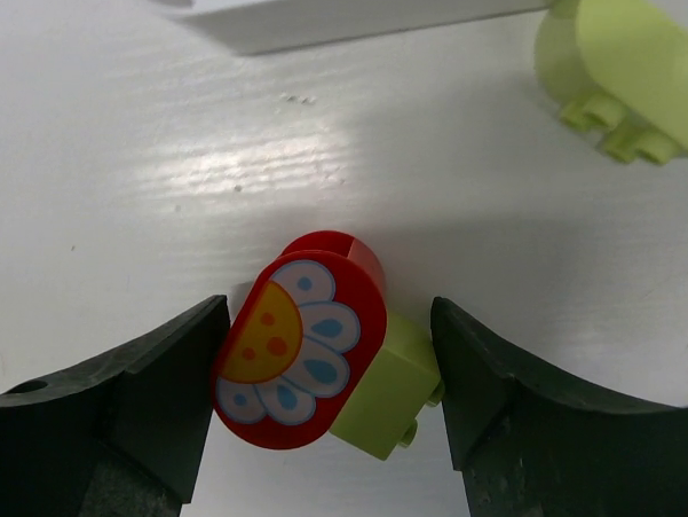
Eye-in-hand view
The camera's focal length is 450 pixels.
the spot at pixel (289,368) depth from viewpoint ... 11.5 centimeters
the spot at pixel (191,42) z distance from camera ... 13.9 centimeters
depth reading for the spot at pixel (440,310) ... 13.9 centimeters
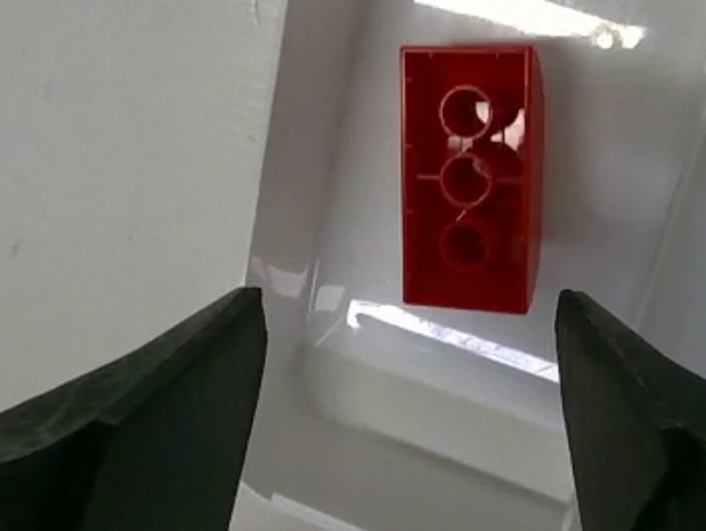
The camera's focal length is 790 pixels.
the spot at pixel (326,258) depth from viewpoint ... 22.9 centimeters
the spot at pixel (94,182) z distance from camera ... 26.1 centimeters
depth reading for the spot at pixel (507,528) ... 21.7 centimeters
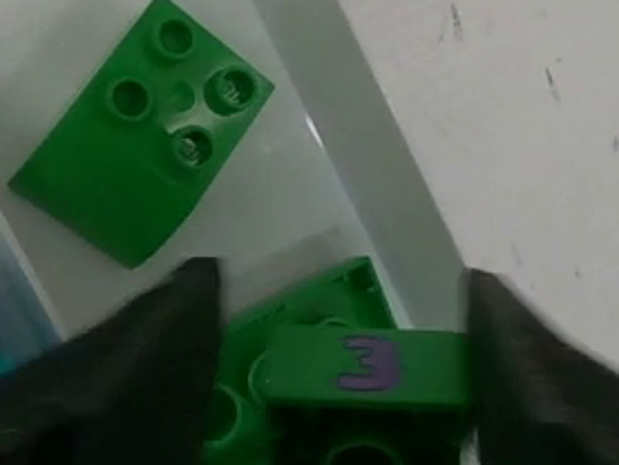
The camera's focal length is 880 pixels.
the spot at pixel (432,222) depth from viewpoint ... 22.4 centimeters
the spot at pixel (405,182) z distance from camera ... 22.0 centimeters
depth reading for the spot at pixel (86,117) ... 17.4 centimeters
